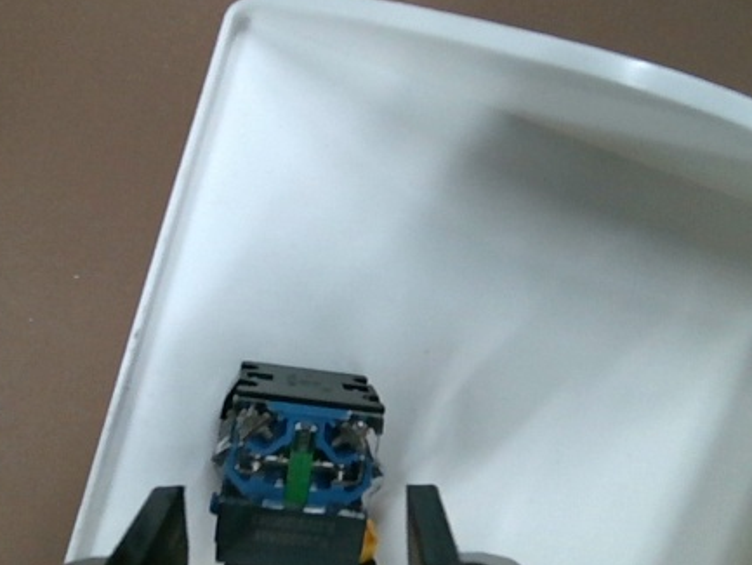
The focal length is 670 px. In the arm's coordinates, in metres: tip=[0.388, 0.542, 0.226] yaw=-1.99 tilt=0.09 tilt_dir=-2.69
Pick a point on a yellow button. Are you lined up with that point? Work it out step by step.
Yellow button: at (296, 484)
Spot straight below the gripper: (294, 517)
Error right in the picture: about 0.001 m
Error up in the picture: about 0.016 m
Picture right, in the arm's axes = (cos(yaw), sin(yaw)) = (cos(-1.99), sin(-1.99)) = (-0.407, -0.913)
Picture up, in the arm's axes = (-sin(yaw), cos(yaw)) = (0.913, -0.407)
Move = error right * picture right + error up * picture up = 0.001 * (-0.407, -0.913) + 0.016 * (0.913, -0.407) = (0.014, -0.007) m
New position = tip + move = (0.388, 0.542) + (0.014, -0.007) = (0.402, 0.535) m
Distance to move = sqrt(0.014^2 + (-0.007)^2) = 0.016 m
Lined up (within 0.02 m)? 0.016 < 0.02, so yes
